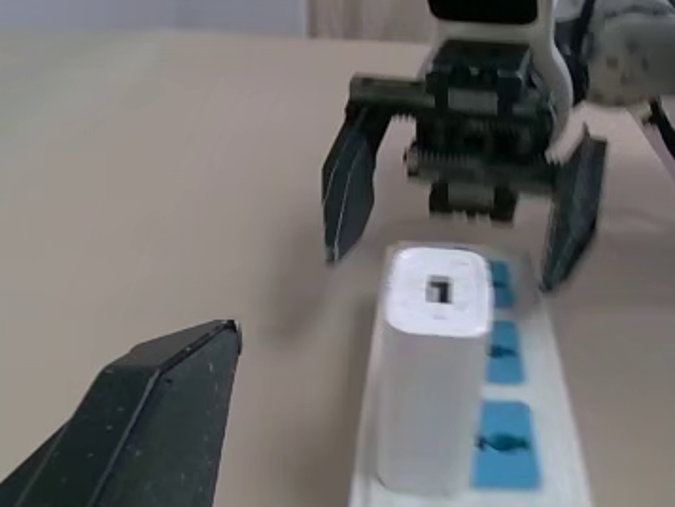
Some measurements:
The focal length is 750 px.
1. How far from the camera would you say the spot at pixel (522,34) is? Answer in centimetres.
Approx. 27.4 centimetres.
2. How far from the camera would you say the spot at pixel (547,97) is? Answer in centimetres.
Approx. 28.6 centimetres.
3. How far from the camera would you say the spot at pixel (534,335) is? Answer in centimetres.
Approx. 23.2 centimetres.
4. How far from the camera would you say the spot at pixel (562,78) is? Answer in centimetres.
Approx. 29.1 centimetres.
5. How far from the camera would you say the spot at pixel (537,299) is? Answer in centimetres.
Approx. 25.0 centimetres.
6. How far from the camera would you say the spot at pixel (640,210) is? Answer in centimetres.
Approx. 40.2 centimetres.
